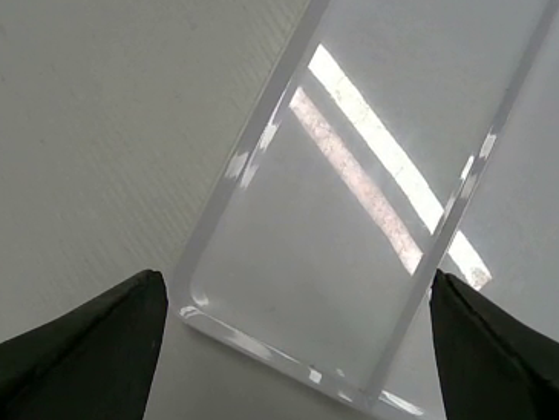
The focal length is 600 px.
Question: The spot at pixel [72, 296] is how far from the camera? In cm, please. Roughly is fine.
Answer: 30 centimeters.

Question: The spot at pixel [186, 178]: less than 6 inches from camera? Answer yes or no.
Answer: No.

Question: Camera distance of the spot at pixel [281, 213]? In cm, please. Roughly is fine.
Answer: 29 centimeters.

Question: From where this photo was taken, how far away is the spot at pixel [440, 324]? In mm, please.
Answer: 139 millimeters.

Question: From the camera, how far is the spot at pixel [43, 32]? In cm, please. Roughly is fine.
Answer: 32 centimeters.

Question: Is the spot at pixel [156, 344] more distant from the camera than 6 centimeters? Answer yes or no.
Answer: Yes.

